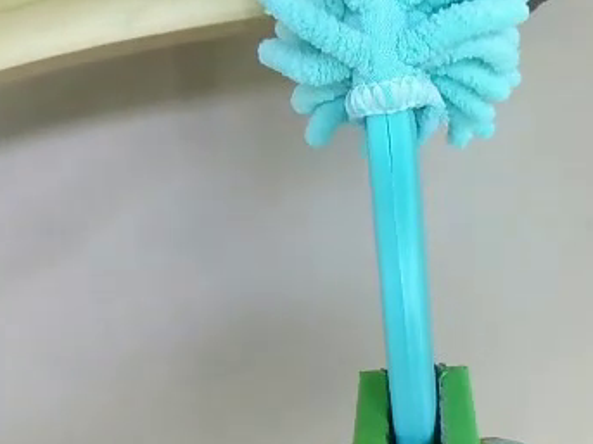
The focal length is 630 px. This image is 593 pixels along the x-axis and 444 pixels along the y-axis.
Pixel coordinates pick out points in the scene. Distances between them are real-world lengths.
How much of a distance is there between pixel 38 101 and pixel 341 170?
0.585 feet

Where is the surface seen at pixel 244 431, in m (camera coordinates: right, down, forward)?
(-0.031, 0.118, 0.344)

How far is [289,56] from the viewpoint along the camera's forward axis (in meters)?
0.124

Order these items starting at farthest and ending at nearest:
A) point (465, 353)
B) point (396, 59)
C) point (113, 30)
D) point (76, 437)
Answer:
point (465, 353)
point (76, 437)
point (113, 30)
point (396, 59)

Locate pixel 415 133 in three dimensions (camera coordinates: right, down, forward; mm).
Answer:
(23, -18, 122)

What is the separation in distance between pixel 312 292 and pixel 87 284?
12.6 centimetres

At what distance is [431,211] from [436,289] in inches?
1.80

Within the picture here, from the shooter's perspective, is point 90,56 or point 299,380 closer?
point 90,56

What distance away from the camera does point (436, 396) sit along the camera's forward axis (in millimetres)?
124

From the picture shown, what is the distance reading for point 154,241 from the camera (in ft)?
1.117

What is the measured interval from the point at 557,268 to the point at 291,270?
16.7cm

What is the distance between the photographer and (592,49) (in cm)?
37.5

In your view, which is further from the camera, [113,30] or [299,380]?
[299,380]

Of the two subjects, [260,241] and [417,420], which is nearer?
[417,420]

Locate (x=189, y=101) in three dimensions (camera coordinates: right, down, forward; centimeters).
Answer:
(-6.1, -6.7, 34.4)

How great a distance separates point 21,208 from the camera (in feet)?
1.089

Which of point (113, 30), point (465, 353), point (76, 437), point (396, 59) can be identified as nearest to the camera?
point (396, 59)

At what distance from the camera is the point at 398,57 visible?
11.7 cm

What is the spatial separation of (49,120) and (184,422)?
185 mm

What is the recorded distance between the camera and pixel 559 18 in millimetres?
372

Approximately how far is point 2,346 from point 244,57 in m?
0.215

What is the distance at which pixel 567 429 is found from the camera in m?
0.368

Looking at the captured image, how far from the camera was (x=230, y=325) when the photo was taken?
13.55 inches
